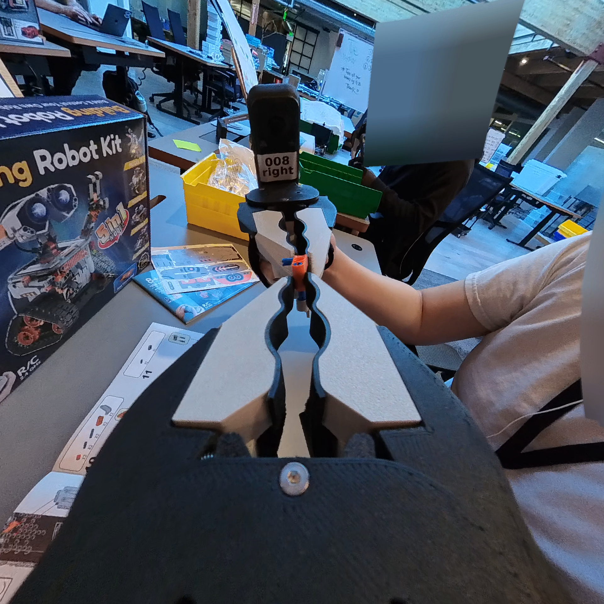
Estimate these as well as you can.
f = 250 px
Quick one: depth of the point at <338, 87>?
Approximately 314.6 centimeters
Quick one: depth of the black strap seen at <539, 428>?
Approximately 27.9 centimeters
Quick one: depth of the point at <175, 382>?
Approximately 7.5 centimeters
